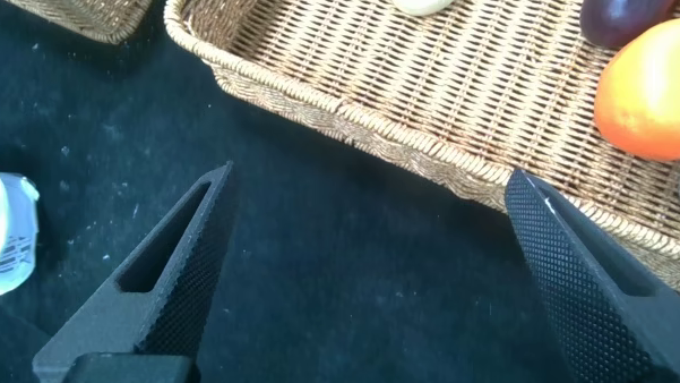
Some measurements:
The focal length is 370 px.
pixel (158, 13) vs pixel (306, 184) farther:
pixel (158, 13)
pixel (59, 286) to pixel (442, 15) straight line:
35 cm
estimated depth of pixel (59, 286):
28 cm
camera-to-pixel (593, 323) distance:
8 cm
pixel (631, 271) distance to camera:
8 cm
